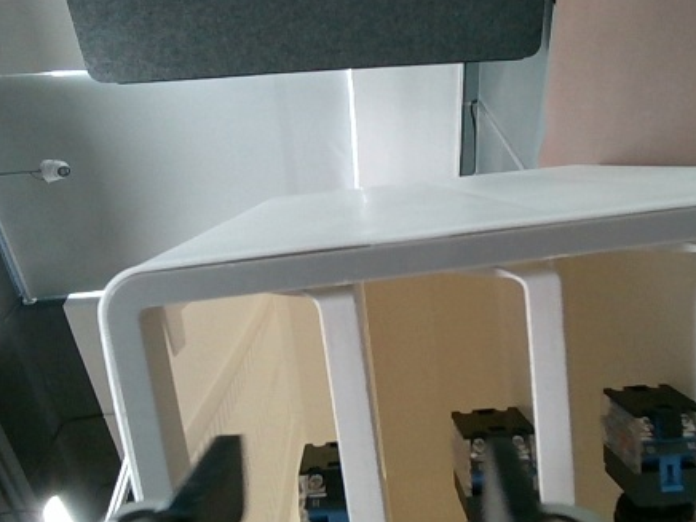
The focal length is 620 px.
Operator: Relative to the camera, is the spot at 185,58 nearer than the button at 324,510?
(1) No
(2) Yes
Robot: (1)
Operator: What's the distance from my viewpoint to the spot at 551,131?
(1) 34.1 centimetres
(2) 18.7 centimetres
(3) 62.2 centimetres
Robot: (3)
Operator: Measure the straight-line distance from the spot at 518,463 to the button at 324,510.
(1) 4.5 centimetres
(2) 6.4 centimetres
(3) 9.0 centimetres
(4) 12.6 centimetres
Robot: (4)
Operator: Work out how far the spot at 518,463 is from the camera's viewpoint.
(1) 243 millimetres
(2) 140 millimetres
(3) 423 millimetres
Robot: (2)
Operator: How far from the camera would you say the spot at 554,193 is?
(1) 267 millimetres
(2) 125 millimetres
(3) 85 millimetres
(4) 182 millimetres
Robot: (1)
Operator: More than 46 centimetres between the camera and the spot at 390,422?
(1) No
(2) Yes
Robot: (1)
